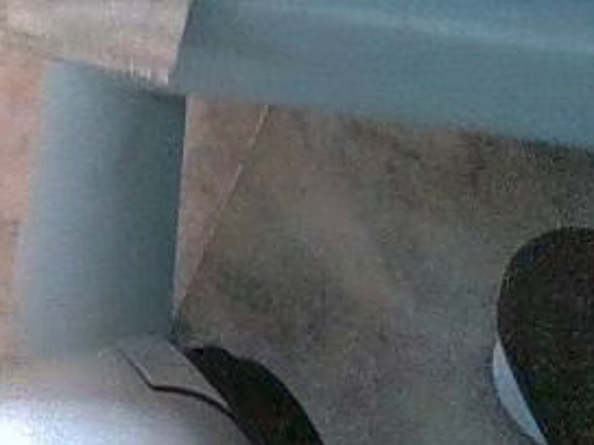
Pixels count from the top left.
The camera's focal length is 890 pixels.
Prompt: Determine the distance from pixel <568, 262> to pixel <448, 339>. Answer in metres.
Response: about 0.455 m

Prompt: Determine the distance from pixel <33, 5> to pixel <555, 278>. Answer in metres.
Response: about 0.165 m

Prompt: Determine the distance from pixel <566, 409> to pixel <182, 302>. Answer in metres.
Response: about 0.439 m

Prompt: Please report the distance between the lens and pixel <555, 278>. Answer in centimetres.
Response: about 9.5 cm

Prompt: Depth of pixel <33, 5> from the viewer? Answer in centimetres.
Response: about 21.7 cm

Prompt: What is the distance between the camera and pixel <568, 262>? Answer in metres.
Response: about 0.094 m

